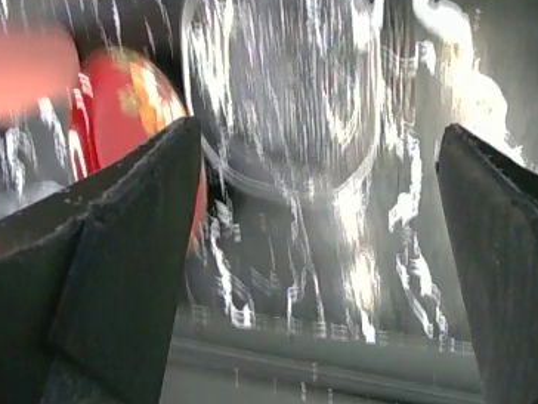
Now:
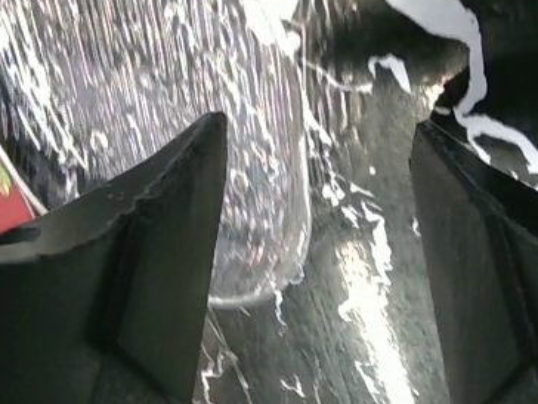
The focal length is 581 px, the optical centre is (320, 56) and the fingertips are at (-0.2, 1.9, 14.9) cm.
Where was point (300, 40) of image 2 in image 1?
[381, 42]
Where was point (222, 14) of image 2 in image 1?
[340, 28]
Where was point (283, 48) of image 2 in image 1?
[371, 48]
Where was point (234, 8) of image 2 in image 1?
[347, 25]
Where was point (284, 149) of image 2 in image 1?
[366, 109]
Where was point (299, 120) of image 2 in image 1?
[375, 91]
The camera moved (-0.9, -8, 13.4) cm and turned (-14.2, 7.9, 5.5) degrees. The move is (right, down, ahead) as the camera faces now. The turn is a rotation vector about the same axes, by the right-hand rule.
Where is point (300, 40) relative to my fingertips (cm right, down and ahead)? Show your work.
In image 1: (381, 42)
Lens distortion: small
With the camera's turn undone = (381, 42) rotated by (14.2, -7.9, -5.5) degrees = (292, -108)
Shift in y = -108 - 40 = -148 px
Pixels from centre = -108 - 56 = -164 px
Depth = (focal length × move down - pixels from centre × move ahead) / shift = (581 × (-8) - (-164) × 13.4) / (-148) = (-4648 - (-2197.6)) / (-148) = -2450.4 / (-148) = 16.6 cm
Right of the camera = (x - centre x) × depth / focal length = (300 - 320) × 16.6 / 581 = -0.6 cm
Down from the camera = (y - centre y) × depth / focal length = (40 - 56) × 16.6 / 581 = -0.5 cm
From the fingertips = (right, down, depth) - fingertips = (-0.6, -0.5, 16.6) - (-0.2, 1.9, 14.9) = (-0.4, -2.4, 1.7) cm
Between the fingers? no
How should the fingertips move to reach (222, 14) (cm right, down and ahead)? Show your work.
In image 1: (340, 28)
Lens distortion: small
With the camera's turn undone = (340, 28) rotated by (14.2, -7.9, -5.5) degrees = (248, -120)
Shift in y = -120 - 14 = -134 px
Pixels from centre = -120 - 56 = -176 px
Depth = (focal length × move down - pixels from centre × move ahead) / shift = (581 × (-8) - (-176) × 13.4) / (-134) = (-4648 - (-2358.4)) / (-134) = -2289.6 / (-134) = 17.1 cm
Right of the camera = (x - centre x) × depth / focal length = (222 - 320) × 17.1 / 581 = -2.9 cm
Down from the camera = (y - centre y) × depth / focal length = (14 - 56) × 17.1 / 581 = -1.2 cm
From the fingertips = (right, down, depth) - fingertips = (-2.9, -1.2, 17.1) - (-0.2, 1.9, 14.9) = (-2.7, -3.1, 2.2) cm
Between the fingers? no
